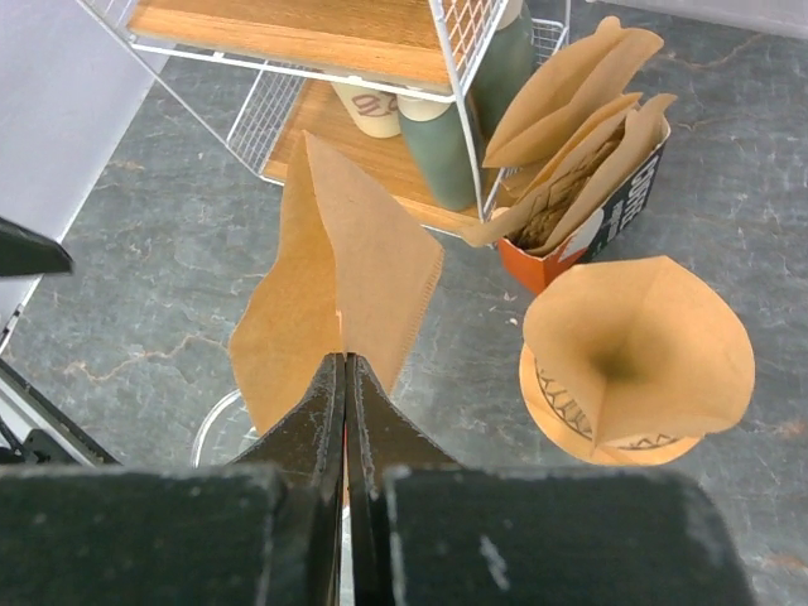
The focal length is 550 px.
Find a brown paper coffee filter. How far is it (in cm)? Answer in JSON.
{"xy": [360, 259], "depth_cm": 14.7}
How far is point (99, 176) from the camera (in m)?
0.772
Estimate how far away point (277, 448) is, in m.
0.085
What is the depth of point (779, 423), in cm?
43.1
